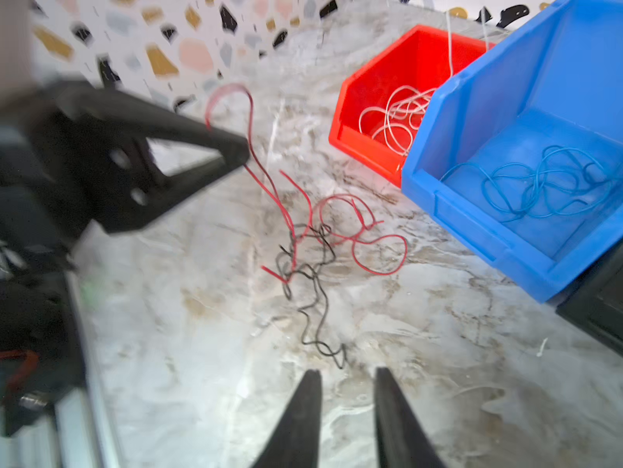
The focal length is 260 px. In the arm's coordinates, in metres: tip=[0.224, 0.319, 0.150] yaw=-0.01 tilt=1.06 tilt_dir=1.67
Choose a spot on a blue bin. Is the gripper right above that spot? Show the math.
Blue bin: at (609, 72)
Where the gripper would land: (381, 403)
Offset right in the picture ≈ 0.252 m
Offset up in the picture ≈ 0.267 m
Picture right, in the arm's axes = (cos(yaw), sin(yaw)) = (cos(-0.01), sin(-0.01)) = (1.000, -0.010)
Picture up, in the arm's axes = (-sin(yaw), cos(yaw)) = (0.010, 1.000)
Move = offset right * picture right + offset up * picture up = 0.252 * (1.000, -0.010) + 0.267 * (0.010, 1.000) = (0.255, 0.264) m
Target = tip + move = (0.224, 0.319) + (0.255, 0.264) = (0.479, 0.583) m
Length of the move = sqrt(0.255^2 + 0.264^2) = 0.367 m
Lined up (within 0.02 m)? 0.367 >= 0.02, so no
